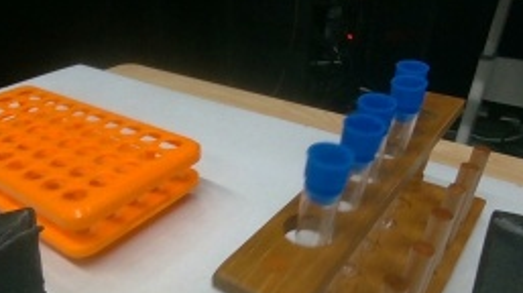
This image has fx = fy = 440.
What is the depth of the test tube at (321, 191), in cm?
17.3
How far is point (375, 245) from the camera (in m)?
0.283
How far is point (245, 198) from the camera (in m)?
0.360
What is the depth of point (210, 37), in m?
1.624
